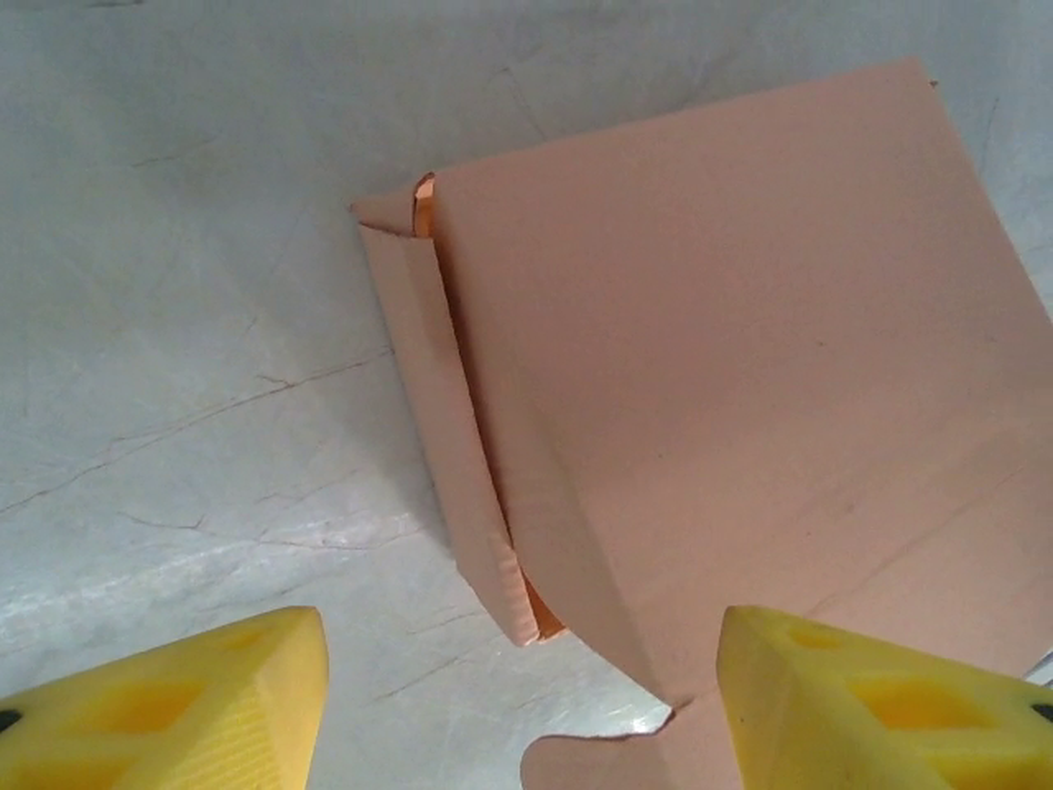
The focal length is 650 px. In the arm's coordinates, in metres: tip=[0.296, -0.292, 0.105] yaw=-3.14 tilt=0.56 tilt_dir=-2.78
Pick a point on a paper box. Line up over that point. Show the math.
Paper box: at (726, 349)
Going straight down, the gripper lands at: (347, 460)
Offset right in the picture: about 0.057 m
Offset up in the picture: about 0.034 m
Picture right, in the arm's axes = (cos(yaw), sin(yaw)) = (cos(-3.14), sin(-3.14)) = (-1.000, -0.002)
Picture up, in the arm's axes = (-sin(yaw), cos(yaw)) = (0.002, -1.000)
Move = offset right * picture right + offset up * picture up = 0.057 * (-1.000, -0.002) + 0.034 * (0.002, -1.000) = (-0.057, -0.034) m
Goal = tip + move = (0.296, -0.292) + (-0.057, -0.034) = (0.239, -0.326) m
Length of the move = sqrt((-0.057)^2 + (-0.034)^2) = 0.066 m
Already lined up (within 0.02 m)? 0.066 >= 0.02, so no
